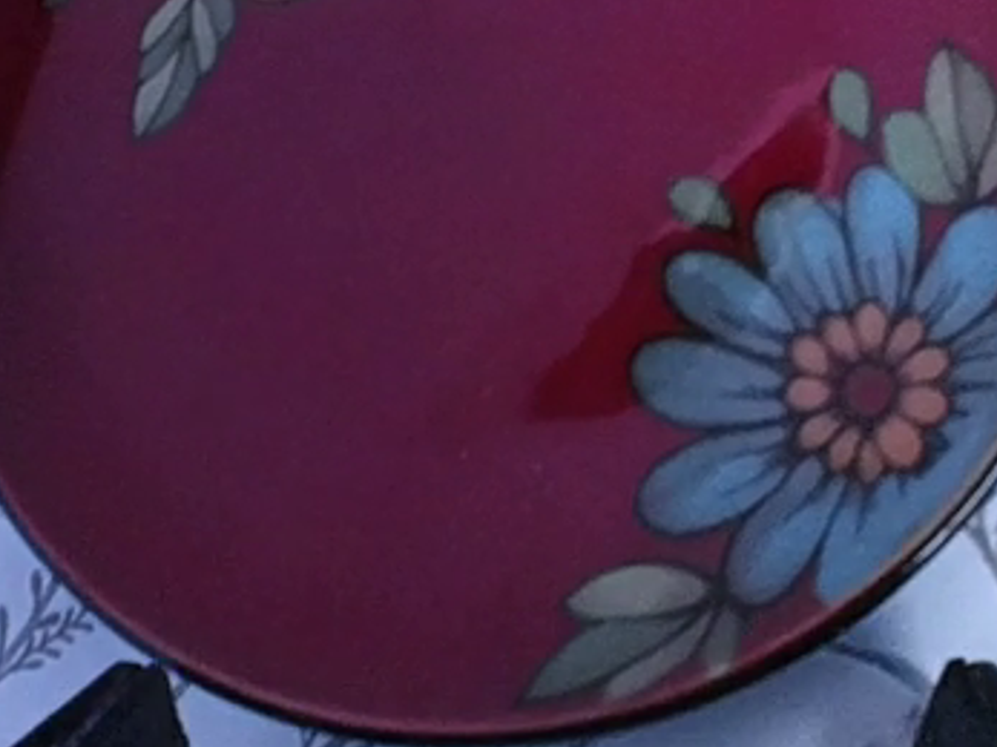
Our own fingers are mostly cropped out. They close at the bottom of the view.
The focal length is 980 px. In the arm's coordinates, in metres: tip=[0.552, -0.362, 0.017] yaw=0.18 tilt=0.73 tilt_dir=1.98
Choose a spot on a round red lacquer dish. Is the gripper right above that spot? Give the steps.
Round red lacquer dish: pixel (521, 145)
Going straight down, the gripper lands at: (552, 726)
Error right in the image ≈ -0.005 m
Error up in the image ≈ 0.066 m
Image right, in the arm's axes = (cos(yaw), sin(yaw)) = (cos(0.18), sin(0.18)) = (0.984, 0.179)
Image up, in the arm's axes = (-sin(yaw), cos(yaw)) = (-0.179, 0.984)
Move = error right × image right + error up × image up = -0.005 × (0.984, 0.179) + 0.066 × (-0.179, 0.984) = (-0.017, 0.064) m
Target = tip + move = (0.552, -0.362) + (-0.017, 0.064) = (0.535, -0.298) m
Length of the move = √((-0.017)² + 0.064²) = 0.066 m
Lined up (within 0.02 m)? 0.066 ≥ 0.02, so no
